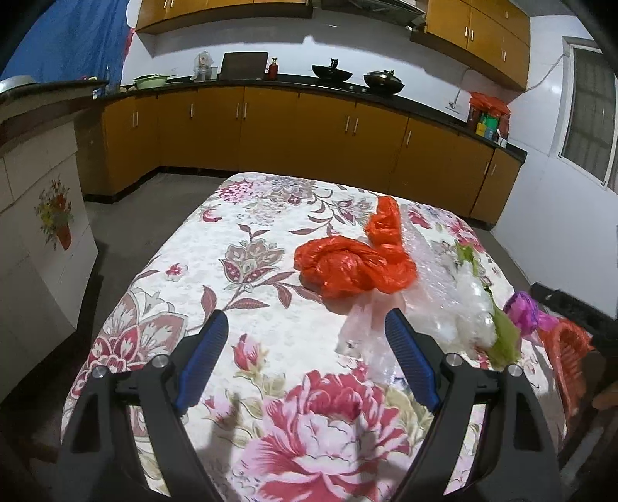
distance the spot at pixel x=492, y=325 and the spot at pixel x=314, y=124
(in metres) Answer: It comes to 1.560 metres.
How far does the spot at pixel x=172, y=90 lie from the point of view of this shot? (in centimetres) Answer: The spot at pixel x=172, y=90 sits about 125.1 centimetres away.
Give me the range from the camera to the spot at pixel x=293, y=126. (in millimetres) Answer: Maybe 1440 millimetres.
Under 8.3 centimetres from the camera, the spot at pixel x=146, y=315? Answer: No.
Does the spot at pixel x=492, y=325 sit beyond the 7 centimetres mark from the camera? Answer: Yes.
